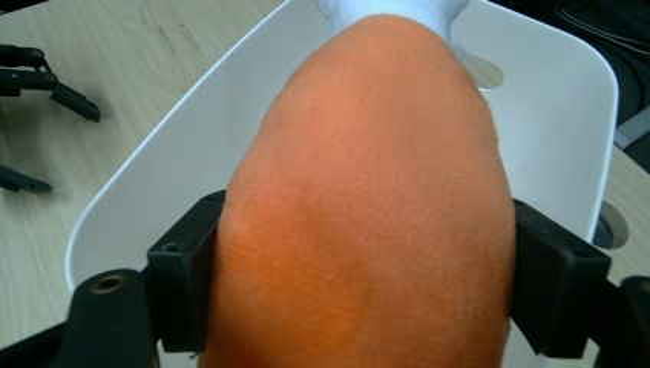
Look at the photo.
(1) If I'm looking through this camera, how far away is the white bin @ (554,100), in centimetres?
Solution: around 23.5 cm
